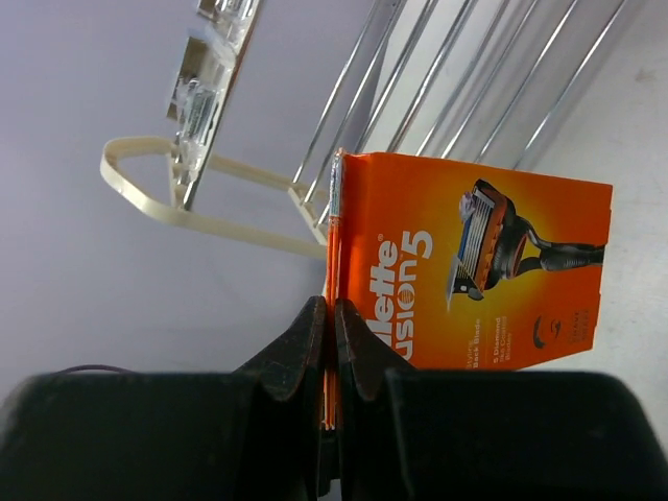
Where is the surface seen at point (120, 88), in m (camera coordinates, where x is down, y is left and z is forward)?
(-0.249, 0.327, 0.629)

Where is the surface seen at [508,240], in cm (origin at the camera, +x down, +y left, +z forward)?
(-0.4, -7.7, 17.8)

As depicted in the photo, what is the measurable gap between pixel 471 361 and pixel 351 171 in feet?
0.313

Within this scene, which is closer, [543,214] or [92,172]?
[543,214]

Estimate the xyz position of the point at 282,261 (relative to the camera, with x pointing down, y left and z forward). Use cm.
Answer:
(2.4, 9.7, 80.8)

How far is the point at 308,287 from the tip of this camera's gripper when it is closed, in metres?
0.699

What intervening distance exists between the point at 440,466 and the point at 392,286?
12.1 centimetres

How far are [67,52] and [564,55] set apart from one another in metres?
0.664

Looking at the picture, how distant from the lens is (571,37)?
0.464 metres

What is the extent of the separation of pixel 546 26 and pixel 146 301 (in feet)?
2.323

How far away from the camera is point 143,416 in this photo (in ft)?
0.105

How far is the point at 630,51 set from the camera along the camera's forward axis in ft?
1.331

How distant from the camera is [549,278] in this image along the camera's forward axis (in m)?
0.194

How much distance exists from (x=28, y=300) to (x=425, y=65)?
0.728 metres

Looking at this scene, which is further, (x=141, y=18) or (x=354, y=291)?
(x=141, y=18)

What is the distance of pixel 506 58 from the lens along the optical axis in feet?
1.752

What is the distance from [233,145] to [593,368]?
0.619 m

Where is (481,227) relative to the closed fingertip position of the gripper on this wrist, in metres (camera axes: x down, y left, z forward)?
(-0.028, -0.065, 0.020)

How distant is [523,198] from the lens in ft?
0.588

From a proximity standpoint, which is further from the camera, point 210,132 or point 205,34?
point 205,34

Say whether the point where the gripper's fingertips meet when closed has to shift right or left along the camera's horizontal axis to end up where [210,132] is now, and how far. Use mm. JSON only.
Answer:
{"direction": "left", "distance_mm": 90}

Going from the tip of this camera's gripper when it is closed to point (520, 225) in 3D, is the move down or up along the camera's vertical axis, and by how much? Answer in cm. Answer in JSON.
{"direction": "up", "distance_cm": 2.9}

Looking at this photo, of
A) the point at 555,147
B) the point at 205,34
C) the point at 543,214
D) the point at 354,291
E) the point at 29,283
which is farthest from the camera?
the point at 29,283

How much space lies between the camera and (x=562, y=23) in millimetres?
469

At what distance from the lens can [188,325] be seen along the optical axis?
0.737 meters

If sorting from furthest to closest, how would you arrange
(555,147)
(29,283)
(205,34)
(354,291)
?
(29,283) > (555,147) > (205,34) > (354,291)

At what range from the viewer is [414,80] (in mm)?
701
